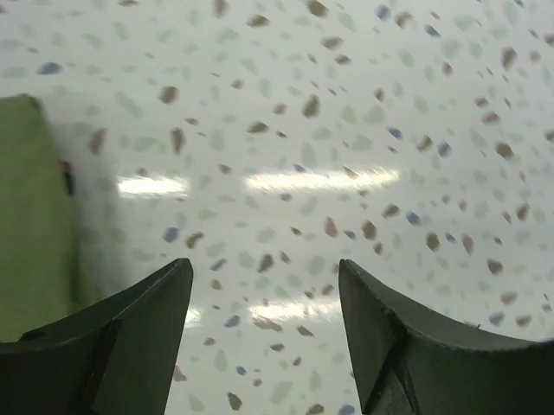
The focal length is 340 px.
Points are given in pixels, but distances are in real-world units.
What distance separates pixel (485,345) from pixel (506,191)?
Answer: 0.372m
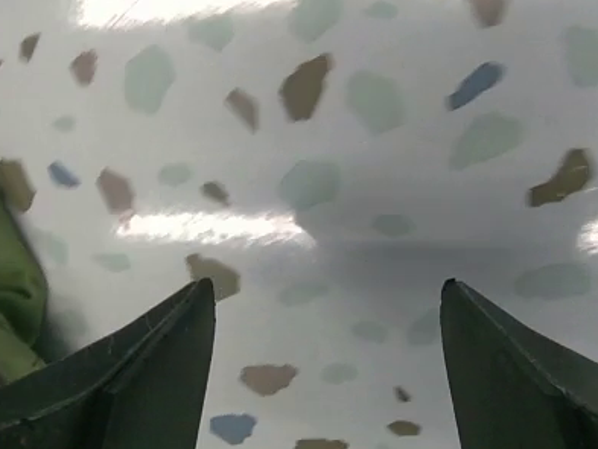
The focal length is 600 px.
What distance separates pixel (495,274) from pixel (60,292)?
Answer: 0.151m
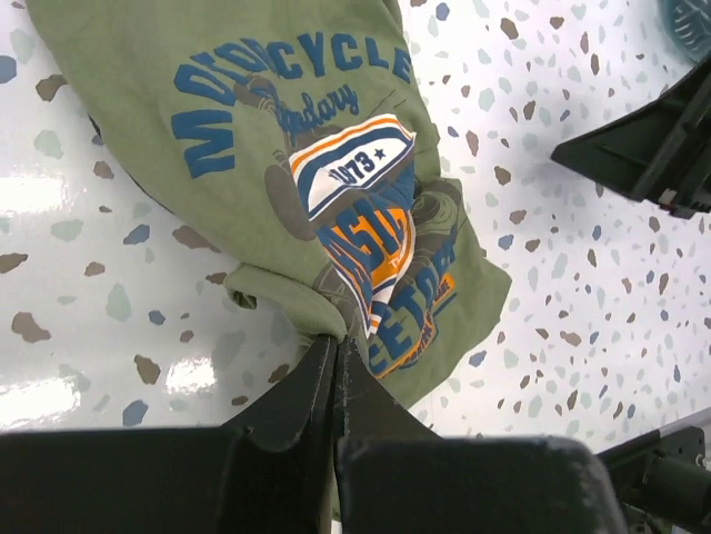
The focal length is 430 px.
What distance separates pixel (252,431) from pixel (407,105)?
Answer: 0.272m
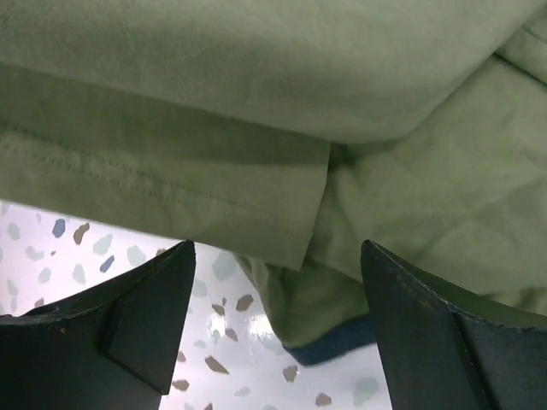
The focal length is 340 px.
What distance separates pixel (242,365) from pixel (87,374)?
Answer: 0.162m
